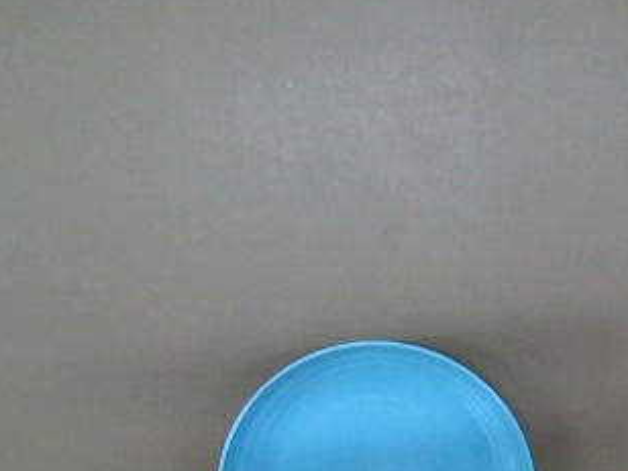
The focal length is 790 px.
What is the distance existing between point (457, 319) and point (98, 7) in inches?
11.44

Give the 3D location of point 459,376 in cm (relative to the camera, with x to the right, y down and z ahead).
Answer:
(8.9, 8.6, 47.1)

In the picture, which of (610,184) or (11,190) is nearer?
(610,184)

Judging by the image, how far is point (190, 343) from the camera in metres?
0.508

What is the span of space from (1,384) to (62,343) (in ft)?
0.162

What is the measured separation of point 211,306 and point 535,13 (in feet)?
0.881

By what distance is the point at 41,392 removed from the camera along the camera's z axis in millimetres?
520

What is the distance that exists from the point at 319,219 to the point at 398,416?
13.4 cm

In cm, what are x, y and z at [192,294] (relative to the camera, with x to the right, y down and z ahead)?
(-7.5, 3.8, 50.7)

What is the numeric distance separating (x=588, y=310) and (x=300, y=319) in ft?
0.593

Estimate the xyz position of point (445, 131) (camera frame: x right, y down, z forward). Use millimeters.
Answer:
(81, -63, 486)

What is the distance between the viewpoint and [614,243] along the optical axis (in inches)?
18.75

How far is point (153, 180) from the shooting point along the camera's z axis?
0.507m

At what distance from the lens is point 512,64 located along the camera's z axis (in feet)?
1.577

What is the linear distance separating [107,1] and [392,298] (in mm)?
251

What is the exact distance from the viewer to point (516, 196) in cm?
48.3

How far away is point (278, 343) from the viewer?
0.502 metres

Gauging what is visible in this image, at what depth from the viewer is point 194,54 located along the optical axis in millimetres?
502

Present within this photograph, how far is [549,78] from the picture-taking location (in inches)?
18.83

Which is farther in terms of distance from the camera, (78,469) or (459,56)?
(78,469)
